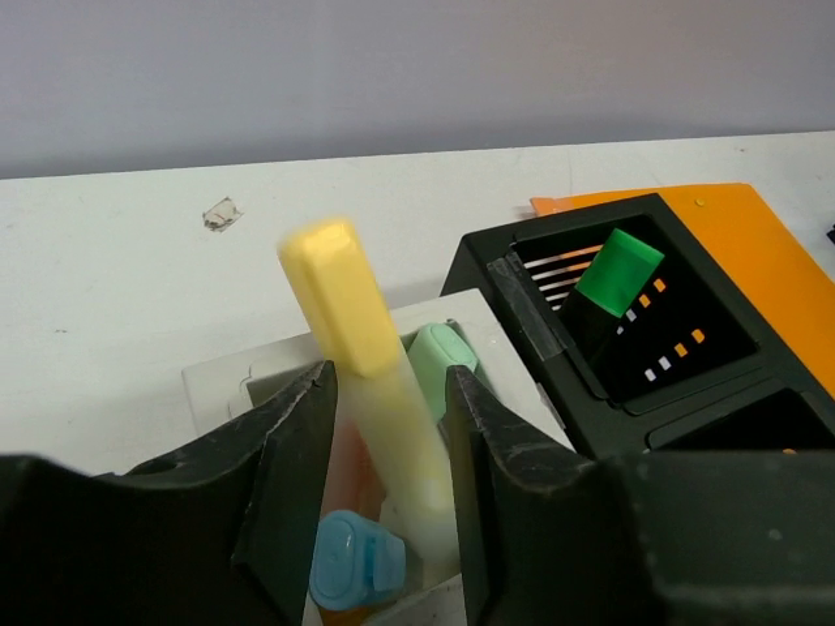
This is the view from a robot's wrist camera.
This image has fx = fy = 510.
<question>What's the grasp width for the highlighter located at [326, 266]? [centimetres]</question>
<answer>2.3 centimetres</answer>
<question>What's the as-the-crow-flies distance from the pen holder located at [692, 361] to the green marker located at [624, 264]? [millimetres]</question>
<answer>56 millimetres</answer>
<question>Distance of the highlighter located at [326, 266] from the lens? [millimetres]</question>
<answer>140 millimetres</answer>
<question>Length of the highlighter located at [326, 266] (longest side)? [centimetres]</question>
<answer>10.4 centimetres</answer>
